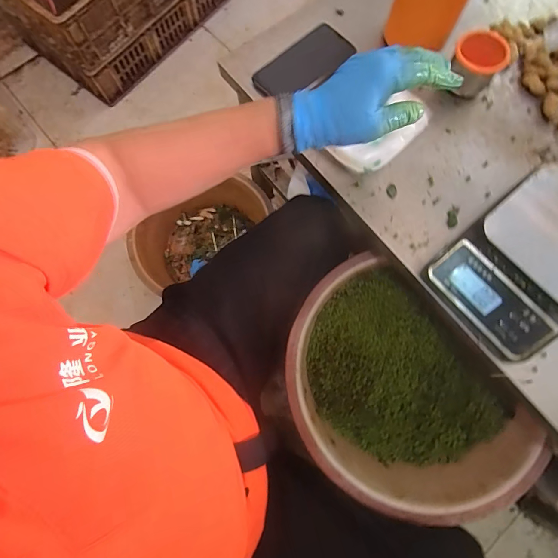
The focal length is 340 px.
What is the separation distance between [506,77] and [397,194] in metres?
0.272

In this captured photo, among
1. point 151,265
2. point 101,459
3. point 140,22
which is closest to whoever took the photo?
point 101,459

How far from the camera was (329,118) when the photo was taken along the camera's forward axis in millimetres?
320

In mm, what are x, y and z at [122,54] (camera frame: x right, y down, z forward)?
(-455, -653, 1000)

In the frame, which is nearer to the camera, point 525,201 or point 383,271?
point 525,201

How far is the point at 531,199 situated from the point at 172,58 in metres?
1.190

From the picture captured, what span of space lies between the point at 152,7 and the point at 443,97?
94.7 centimetres

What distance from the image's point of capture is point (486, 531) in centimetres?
75.9

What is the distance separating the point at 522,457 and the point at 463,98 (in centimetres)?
51.2

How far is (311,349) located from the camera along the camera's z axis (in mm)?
544

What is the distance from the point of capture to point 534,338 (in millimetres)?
387

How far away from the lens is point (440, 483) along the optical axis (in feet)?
1.606

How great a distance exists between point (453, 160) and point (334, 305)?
0.267 meters

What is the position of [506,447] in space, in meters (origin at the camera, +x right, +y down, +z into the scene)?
(0.322, 0.238, 0.487)

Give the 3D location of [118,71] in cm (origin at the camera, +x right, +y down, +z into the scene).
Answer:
(-48.1, -62.4, 103.3)

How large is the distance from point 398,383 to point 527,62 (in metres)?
0.532

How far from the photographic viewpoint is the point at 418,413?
1.882ft

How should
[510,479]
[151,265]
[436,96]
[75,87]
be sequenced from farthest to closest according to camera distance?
[75,87] > [151,265] > [436,96] > [510,479]

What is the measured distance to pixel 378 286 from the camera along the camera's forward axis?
0.527 m

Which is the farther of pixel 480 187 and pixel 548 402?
pixel 480 187

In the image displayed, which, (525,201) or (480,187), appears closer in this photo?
(525,201)

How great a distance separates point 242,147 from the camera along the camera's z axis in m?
0.332

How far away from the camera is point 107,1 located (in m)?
0.878
